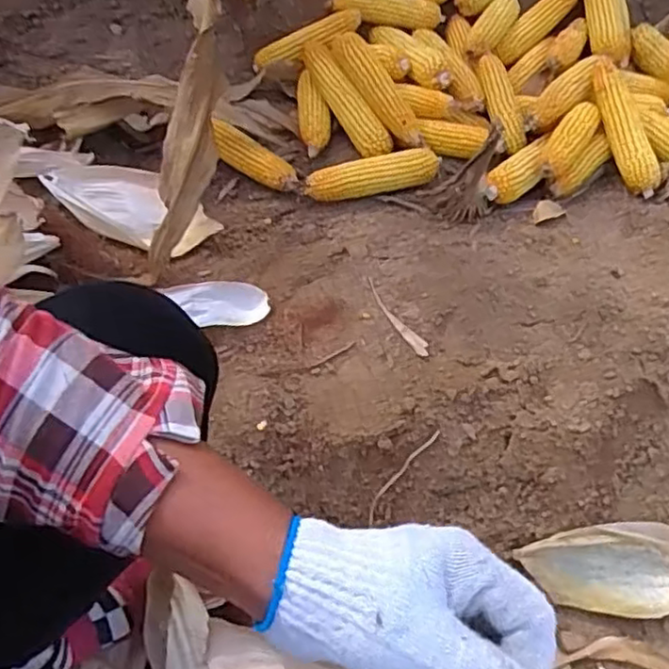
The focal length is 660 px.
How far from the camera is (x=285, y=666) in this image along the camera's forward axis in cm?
32.3

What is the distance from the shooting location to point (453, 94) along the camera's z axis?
0.98 metres

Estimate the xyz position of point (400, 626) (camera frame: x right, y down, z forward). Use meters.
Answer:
(0.027, 0.119, 0.277)

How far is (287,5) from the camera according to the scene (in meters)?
1.08

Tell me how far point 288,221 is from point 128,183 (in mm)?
222

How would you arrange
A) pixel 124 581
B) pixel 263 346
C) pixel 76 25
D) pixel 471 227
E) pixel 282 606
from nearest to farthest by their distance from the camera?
pixel 282 606
pixel 124 581
pixel 263 346
pixel 471 227
pixel 76 25

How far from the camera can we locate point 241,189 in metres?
0.98

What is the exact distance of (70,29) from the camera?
105.4cm

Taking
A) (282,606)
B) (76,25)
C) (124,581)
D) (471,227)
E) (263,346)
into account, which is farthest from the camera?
(76,25)

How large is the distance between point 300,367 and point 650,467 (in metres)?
0.44

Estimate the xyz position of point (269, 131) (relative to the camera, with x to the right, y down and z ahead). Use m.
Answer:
(-0.098, -0.311, 0.999)

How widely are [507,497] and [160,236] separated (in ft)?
1.65

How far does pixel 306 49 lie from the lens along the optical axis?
101.9 cm

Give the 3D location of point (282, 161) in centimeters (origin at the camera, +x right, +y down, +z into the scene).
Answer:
(-7.6, -25.4, 95.7)

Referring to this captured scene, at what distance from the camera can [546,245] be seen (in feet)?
2.86

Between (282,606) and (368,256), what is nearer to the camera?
(282,606)

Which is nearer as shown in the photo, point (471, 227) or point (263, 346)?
point (263, 346)

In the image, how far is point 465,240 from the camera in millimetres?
868

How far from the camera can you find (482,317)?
2.622ft

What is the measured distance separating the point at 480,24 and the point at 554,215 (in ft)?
1.22

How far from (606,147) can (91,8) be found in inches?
33.22

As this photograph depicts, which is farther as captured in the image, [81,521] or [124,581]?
[124,581]

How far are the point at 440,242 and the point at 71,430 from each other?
2.056 feet
